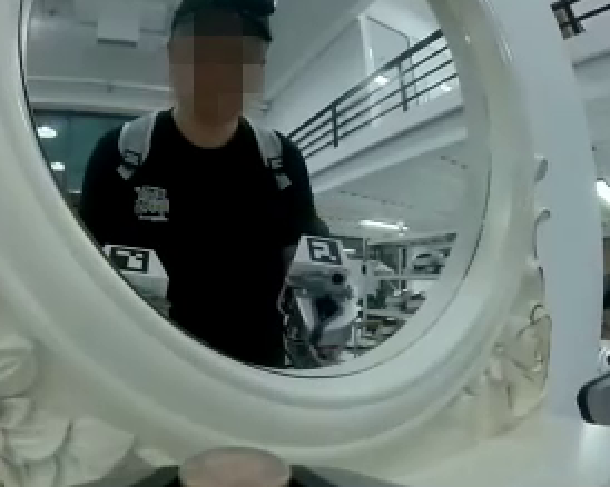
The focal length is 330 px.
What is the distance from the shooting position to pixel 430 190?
424.3cm

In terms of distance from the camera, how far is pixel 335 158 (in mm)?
4600

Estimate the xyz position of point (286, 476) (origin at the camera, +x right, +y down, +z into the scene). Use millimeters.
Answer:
(-3, 66, 82)

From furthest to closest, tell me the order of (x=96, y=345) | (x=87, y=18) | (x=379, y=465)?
(x=87, y=18)
(x=379, y=465)
(x=96, y=345)

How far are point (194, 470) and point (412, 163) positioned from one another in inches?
174.51

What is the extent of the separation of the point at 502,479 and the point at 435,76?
4.700 metres

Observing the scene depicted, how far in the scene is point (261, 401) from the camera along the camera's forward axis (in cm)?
16.8

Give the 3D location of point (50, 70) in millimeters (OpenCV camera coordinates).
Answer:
(-3168, -2471, 3485)

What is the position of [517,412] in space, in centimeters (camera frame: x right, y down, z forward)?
(25.8, 18.4, 34.5)

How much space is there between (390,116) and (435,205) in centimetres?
119.2

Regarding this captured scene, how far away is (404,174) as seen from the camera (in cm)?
429.0

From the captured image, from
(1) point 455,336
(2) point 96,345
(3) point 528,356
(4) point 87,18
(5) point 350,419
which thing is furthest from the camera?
(4) point 87,18

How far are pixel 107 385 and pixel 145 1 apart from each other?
507.9 centimetres

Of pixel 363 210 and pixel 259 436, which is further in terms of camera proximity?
pixel 363 210

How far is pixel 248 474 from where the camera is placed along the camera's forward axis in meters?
0.080

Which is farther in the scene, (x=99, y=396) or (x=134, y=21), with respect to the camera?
(x=134, y=21)

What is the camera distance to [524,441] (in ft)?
1.041

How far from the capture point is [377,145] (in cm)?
420.5

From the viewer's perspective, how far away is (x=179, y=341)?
0.497 feet

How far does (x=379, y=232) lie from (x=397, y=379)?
4.411 metres

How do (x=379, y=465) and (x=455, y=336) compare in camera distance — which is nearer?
(x=379, y=465)

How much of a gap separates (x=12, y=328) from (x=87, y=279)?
0.044 m

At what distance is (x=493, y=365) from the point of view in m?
0.317
